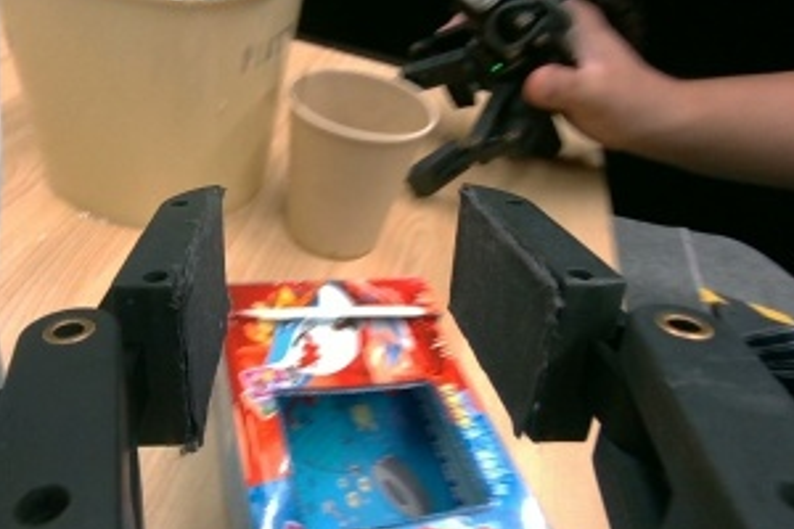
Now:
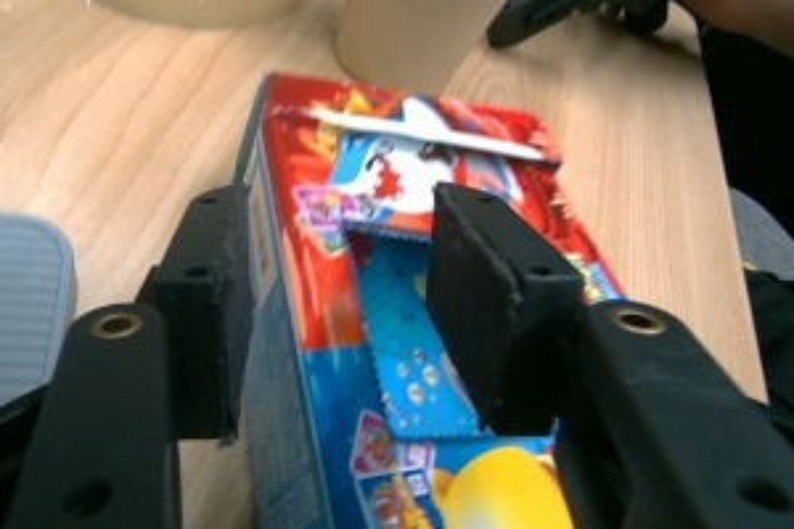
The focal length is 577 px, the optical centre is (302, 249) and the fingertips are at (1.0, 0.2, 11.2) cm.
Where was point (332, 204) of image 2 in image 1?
[267, 380]
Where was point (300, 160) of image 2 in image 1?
[245, 350]
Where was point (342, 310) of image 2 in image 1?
[274, 455]
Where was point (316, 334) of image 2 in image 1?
[256, 474]
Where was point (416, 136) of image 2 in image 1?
[327, 316]
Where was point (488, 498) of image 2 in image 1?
out of view
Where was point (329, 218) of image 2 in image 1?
[265, 390]
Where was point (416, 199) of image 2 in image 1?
[331, 361]
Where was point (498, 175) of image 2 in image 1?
[394, 331]
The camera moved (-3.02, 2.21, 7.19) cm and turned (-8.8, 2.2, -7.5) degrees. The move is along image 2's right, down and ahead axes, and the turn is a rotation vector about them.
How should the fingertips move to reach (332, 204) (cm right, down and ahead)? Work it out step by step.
Same point in image 1: (267, 380)
Lens distortion: small
With the camera's turn undone = (267, 380) rotated by (8.8, -2.2, 7.5) degrees = (235, 283)
Shift in x = 235 - 332 = -97 px
Pixels from centre = 235 - 302 = -67 px
Depth = (focal length * move right - pixels from centre * move ahead) / shift = (577 * (-3.02) - (-67) * 7.19) / (-97) = (-1742.54 - (-481.73)) / (-97) = -1260.81 / (-97) = 13.0 cm
Right of the camera = (x - centre x) * depth / focal length = (332 - 302) * 13.0 / 577 = 0.7 cm
Down from the camera = (y - centre y) * depth / focal length = (204 - 249) * 13.0 / 577 = -1.0 cm
From the fingertips = (right, down, depth) - fingertips = (0.7, -1.0, 13.0) - (1.0, 0.2, 11.2) = (-0.3, -1.2, 1.8) cm
Is that point where the fingertips would close? no
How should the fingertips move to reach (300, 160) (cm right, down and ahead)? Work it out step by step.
Same point in image 1: (245, 350)
Lens distortion: small
With the camera's turn undone = (245, 350) rotated by (8.8, -2.2, 7.5) degrees = (217, 251)
Shift in y = 251 - 160 = 91 px
Pixels from centre = 251 - 249 = 2 px
Depth = (focal length * move down - pixels from centre * move ahead) / shift = (577 * 2.21 - 2 * 7.19) / 91 = (1275.17 - 14.38) / 91 = 1260.79 / 91 = 13.9 cm
Right of the camera = (x - centre x) * depth / focal length = (300 - 302) * 13.9 / 577 = 0.0 cm
Down from the camera = (y - centre y) * depth / focal length = (160 - 249) * 13.9 / 577 = -2.1 cm
From the fingertips = (right, down, depth) - fingertips = (0.0, -2.1, 13.9) - (1.0, 0.2, 11.2) = (-1.0, -2.3, 2.7) cm
Is that point where the fingertips would close? no
